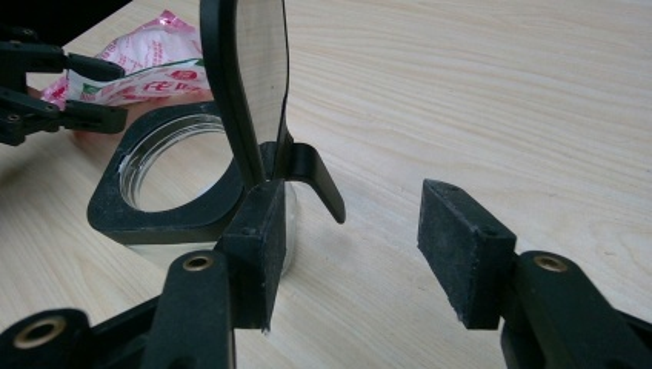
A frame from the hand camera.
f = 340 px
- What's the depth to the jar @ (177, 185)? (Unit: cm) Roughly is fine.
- 19 cm.
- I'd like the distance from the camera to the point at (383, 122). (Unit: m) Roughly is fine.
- 0.25 m.
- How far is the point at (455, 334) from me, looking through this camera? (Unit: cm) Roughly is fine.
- 16 cm.
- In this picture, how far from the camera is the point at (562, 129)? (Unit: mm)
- 219 mm.
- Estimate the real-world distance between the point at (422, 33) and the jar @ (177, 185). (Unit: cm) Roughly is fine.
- 25 cm.
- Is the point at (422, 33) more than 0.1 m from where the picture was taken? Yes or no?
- Yes.
